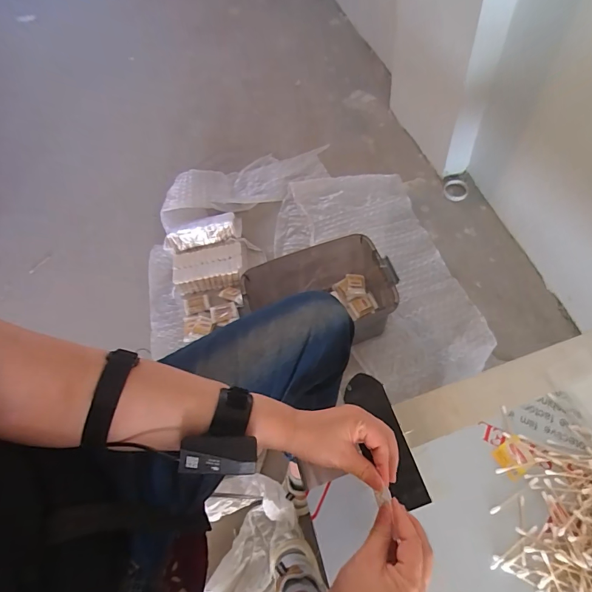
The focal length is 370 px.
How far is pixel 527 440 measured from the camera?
44.3cm

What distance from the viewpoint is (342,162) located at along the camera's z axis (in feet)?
4.420

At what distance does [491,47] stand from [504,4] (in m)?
0.110

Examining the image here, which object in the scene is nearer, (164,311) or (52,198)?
(164,311)

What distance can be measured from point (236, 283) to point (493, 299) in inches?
30.10

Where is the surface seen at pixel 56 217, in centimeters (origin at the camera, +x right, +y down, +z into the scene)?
(-90.9, -30.6, 156.6)

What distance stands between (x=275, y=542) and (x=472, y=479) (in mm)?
541

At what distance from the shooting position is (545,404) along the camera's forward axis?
1.513 ft

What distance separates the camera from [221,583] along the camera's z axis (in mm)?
787

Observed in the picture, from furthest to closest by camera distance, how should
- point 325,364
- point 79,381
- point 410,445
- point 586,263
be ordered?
1. point 586,263
2. point 325,364
3. point 410,445
4. point 79,381

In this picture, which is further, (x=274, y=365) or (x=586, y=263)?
(x=586, y=263)

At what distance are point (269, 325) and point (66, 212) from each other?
4.500ft

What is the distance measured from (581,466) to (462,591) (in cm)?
20.5

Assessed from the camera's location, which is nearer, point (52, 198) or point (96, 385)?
point (96, 385)

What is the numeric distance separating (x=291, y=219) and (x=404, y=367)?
624 mm

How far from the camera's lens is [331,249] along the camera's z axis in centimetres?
99.7

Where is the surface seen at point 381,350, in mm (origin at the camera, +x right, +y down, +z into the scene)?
(241, 148, 995)

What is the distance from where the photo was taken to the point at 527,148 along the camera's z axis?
3.354ft

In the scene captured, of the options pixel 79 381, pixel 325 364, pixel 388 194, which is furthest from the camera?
pixel 388 194

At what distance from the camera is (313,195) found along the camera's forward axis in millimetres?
1303

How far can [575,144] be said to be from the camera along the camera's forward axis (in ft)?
3.088

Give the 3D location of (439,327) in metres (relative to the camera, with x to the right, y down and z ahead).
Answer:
(0.404, 0.087, 0.984)

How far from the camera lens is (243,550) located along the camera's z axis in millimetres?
809
